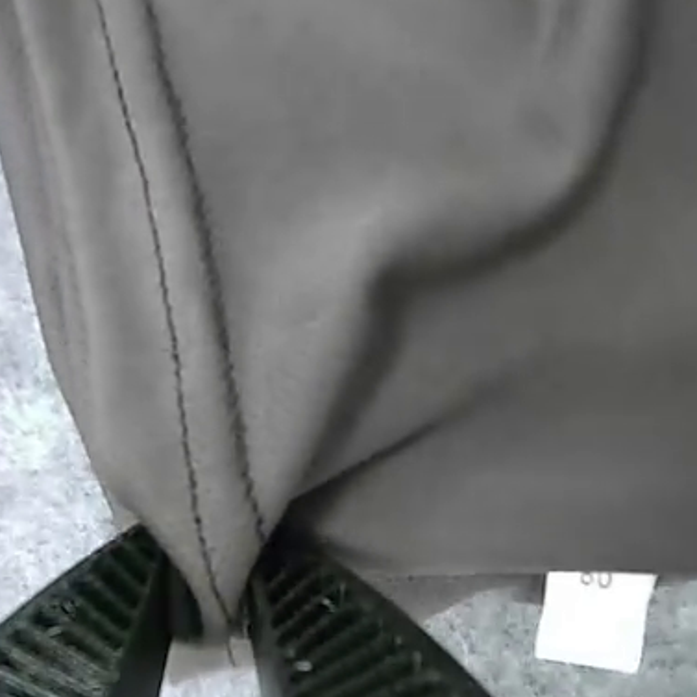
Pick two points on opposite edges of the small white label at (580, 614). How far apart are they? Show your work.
Physical size ≈ 1.9 cm
Endpoints: (542, 608), (646, 626)
Size in the image = √((646 − 542)² + (626 − 608)²) = 106 px
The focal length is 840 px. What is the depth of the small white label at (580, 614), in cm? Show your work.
Distance = focal length × physical size / size in the image = 840 × 1.9 / 106 = 15.1 cm
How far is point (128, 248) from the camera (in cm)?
12.0
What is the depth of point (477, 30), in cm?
11.5
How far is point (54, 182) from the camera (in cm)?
12.2
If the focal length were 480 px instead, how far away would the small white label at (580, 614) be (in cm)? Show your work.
Distance = focal length × physical size / size in the image = 480 × 1.9 / 106 = 8.6 cm
